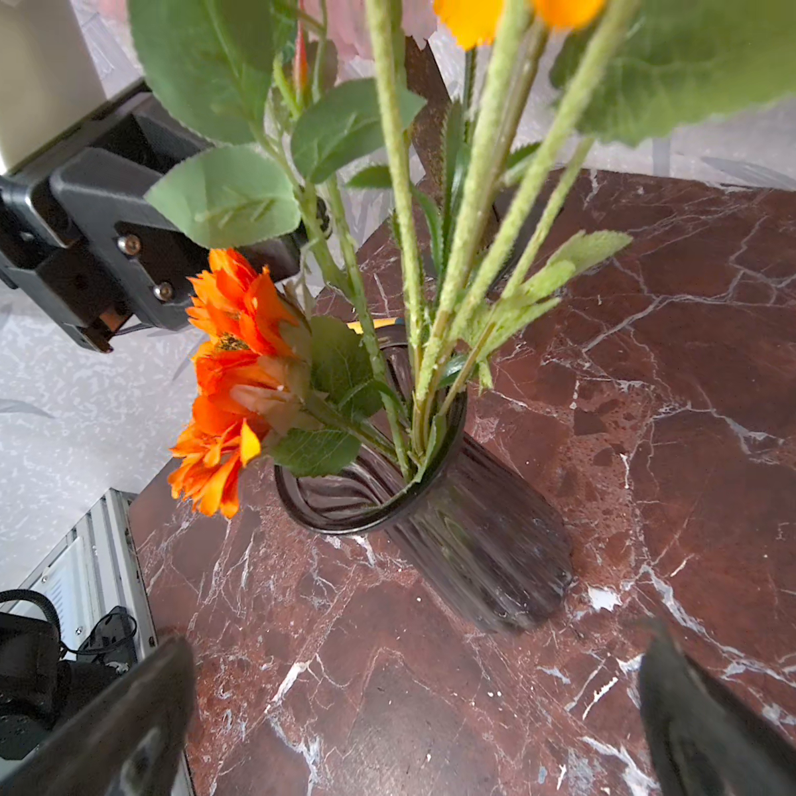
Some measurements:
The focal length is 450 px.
Lateral offset, tool tip to the vase, in inches?
right: 1.2
How much more must the gripper move forward for its fingers to be level with the vase, in inches?
4.6
